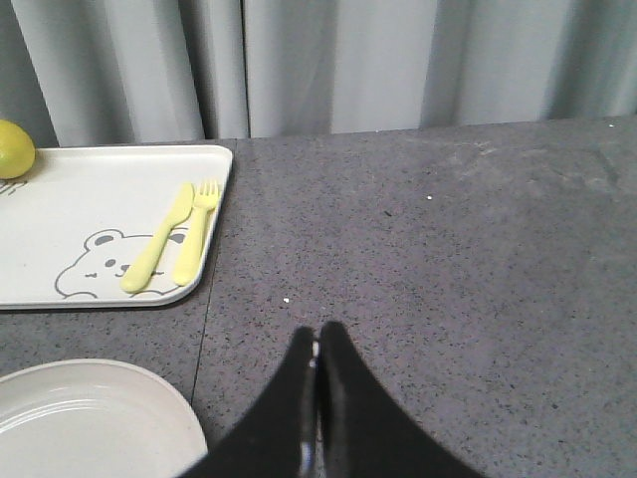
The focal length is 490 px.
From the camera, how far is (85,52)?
60.8 cm

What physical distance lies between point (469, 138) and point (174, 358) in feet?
1.486

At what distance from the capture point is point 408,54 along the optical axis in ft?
2.002

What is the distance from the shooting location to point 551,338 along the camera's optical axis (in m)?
0.363

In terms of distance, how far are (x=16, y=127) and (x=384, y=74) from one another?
1.445 ft

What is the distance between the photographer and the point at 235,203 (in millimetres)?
521

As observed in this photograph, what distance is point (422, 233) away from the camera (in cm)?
47.0

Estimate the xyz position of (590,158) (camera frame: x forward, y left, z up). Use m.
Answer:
(0.575, -0.320, 0.080)

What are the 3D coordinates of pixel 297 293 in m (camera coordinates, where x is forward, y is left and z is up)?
(0.410, 0.015, -0.055)

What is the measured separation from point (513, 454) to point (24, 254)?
434mm

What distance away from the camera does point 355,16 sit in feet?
1.960

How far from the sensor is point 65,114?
2.047 feet

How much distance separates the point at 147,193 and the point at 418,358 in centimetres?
34.2

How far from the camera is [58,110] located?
62.1 cm

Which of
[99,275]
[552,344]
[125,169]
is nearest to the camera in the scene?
[552,344]

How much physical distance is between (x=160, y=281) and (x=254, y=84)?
0.304 m

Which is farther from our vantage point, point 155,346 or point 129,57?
point 129,57

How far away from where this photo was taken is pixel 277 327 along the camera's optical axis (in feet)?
1.247

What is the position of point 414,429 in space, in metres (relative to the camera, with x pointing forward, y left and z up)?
(0.072, -0.014, -0.029)

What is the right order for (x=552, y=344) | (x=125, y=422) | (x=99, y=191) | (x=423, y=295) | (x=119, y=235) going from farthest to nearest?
(x=99, y=191) > (x=119, y=235) > (x=423, y=295) > (x=552, y=344) > (x=125, y=422)

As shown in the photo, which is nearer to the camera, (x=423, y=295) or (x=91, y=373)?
(x=91, y=373)

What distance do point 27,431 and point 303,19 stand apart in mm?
499

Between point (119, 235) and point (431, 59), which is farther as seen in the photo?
point (431, 59)
